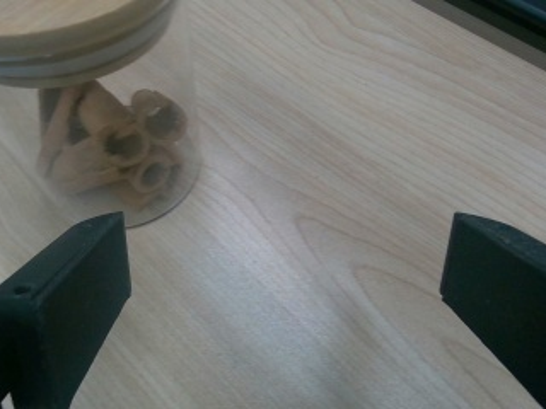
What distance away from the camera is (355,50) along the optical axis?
8.45 inches

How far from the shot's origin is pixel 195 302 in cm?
13.6

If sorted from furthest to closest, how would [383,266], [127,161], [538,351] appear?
[383,266], [127,161], [538,351]

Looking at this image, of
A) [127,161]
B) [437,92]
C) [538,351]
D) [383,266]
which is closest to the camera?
[538,351]

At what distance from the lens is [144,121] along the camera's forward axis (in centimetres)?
11.4

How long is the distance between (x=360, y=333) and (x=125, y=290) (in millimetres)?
86

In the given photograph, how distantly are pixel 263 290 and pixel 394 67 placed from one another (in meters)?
0.15

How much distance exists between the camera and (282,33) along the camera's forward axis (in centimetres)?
21.8

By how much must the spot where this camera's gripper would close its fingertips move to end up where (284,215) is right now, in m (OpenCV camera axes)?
(0.002, -0.002, 0.045)

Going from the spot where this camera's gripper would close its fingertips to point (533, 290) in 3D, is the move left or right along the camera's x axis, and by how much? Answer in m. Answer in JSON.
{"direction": "right", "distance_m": 0.045}

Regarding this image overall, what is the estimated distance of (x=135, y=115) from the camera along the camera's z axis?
0.11 metres

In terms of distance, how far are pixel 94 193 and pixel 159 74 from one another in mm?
52

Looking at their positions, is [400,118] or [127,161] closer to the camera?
[127,161]

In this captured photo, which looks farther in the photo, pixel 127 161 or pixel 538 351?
pixel 127 161

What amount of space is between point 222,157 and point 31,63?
95 millimetres

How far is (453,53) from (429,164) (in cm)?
8.5

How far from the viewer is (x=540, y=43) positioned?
0.748 ft

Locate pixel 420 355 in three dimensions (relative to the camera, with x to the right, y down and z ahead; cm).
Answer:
(5.2, 5.4, 13.4)

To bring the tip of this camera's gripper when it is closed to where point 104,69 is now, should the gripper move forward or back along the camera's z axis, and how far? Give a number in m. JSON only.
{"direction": "back", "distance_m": 0.022}

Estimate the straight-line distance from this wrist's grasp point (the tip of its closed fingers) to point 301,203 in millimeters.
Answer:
50

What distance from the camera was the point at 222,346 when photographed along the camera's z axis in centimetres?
12.9

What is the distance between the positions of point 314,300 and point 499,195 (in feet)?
0.33

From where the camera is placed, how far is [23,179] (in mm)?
156

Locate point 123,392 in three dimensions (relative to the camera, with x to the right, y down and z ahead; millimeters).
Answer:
(-49, 62, 119)

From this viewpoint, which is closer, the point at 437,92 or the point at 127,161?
the point at 127,161

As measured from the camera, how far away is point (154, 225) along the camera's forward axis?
15.0cm

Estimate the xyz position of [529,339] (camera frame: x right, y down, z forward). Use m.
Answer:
(0.048, 0.026, 0.072)
